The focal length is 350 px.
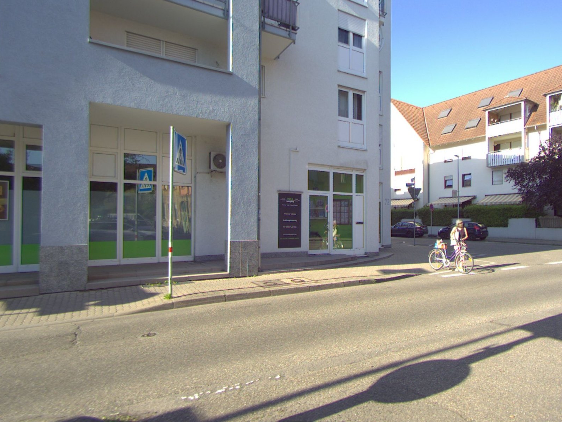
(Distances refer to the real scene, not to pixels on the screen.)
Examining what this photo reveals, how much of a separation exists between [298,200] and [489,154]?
27.8m

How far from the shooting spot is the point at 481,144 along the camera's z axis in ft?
109

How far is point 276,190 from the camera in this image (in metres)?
11.7

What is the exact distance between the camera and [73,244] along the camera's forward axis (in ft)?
24.7

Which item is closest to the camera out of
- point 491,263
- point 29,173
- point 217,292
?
point 217,292

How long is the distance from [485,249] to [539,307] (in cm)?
1313

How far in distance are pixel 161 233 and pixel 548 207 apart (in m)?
32.0

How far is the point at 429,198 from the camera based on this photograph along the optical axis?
38.1 metres

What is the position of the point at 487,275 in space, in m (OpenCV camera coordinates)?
(6.61, 1.99, 10.76)

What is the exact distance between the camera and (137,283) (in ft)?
31.1

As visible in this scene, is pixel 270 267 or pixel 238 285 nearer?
pixel 238 285

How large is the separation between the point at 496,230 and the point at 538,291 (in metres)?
23.7

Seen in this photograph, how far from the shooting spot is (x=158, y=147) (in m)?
10.1

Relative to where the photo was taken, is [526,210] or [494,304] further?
[526,210]

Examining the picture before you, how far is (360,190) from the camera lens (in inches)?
541

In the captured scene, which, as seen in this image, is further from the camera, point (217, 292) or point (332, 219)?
point (332, 219)

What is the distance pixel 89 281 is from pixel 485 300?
968 cm

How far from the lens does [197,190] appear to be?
34.4 feet

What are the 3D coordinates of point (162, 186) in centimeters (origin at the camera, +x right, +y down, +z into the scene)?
(-342, -68, 1023)

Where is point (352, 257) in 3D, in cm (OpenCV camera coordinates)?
(276, 172, 1326)

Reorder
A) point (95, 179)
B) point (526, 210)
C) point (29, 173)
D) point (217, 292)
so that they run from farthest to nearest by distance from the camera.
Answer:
1. point (526, 210)
2. point (29, 173)
3. point (95, 179)
4. point (217, 292)

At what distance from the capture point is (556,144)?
2375 centimetres

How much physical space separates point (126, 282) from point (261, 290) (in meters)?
3.61
